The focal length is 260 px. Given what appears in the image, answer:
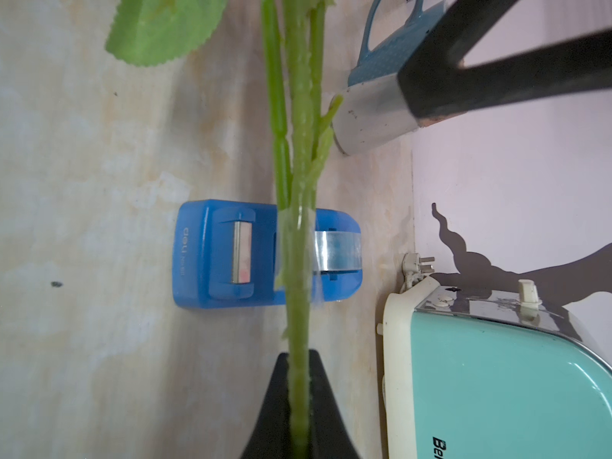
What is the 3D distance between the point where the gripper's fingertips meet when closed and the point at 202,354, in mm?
72

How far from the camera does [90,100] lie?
4.26 inches

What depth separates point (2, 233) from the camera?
8.7cm

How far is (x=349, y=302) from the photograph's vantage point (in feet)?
0.871

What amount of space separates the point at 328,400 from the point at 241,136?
0.496 feet

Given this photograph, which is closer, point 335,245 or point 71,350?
point 71,350

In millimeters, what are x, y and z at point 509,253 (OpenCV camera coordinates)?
(319, 35, 412)

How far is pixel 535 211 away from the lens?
401 mm

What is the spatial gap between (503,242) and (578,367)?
0.816 feet

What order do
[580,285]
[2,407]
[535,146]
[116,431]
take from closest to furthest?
[2,407] < [116,431] < [580,285] < [535,146]

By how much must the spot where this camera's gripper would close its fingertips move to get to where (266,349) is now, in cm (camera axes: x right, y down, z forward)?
(-2.5, 2.8, 8.0)

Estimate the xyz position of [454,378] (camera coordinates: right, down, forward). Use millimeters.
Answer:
(142, 132, 253)

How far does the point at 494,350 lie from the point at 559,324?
69 millimetres

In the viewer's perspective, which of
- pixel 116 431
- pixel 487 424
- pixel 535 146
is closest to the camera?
pixel 116 431

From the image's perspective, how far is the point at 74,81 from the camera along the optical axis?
0.342 ft

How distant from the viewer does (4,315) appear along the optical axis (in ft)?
0.284

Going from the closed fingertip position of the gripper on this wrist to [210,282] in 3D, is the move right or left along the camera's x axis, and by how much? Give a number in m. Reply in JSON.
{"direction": "left", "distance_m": 0.042}

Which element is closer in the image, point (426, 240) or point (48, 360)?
point (48, 360)

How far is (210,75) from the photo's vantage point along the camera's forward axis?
0.156m

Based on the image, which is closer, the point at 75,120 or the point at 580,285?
the point at 75,120

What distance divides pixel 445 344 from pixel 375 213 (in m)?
0.152

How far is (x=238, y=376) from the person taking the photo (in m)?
0.158

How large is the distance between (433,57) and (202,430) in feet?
0.612

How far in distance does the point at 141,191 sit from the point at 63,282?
0.152 feet

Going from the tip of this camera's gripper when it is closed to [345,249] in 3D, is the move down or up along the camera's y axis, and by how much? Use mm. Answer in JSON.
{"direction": "up", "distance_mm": 37}

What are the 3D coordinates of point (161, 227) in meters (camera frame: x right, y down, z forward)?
(-0.073, -0.001, 0.128)

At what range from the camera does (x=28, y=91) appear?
0.093 meters
